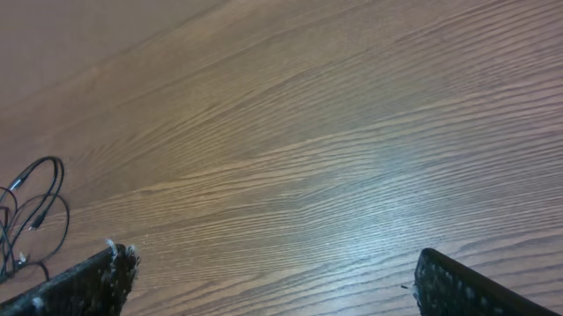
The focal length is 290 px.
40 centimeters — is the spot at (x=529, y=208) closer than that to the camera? yes
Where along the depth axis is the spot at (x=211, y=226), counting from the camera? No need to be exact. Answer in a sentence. It's 41 centimeters away.
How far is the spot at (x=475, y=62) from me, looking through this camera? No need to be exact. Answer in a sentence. It's 35 centimeters away.
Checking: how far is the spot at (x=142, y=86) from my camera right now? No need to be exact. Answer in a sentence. That's 59 centimeters.
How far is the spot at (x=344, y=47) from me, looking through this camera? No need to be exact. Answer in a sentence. The depth is 44 centimeters.
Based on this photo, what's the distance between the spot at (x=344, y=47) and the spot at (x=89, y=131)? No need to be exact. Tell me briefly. Straight line: 55 centimeters.
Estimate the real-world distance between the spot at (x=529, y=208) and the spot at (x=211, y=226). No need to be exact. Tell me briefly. About 37 centimeters apart.
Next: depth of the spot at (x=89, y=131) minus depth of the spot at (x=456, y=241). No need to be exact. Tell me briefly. 32 centimeters farther.
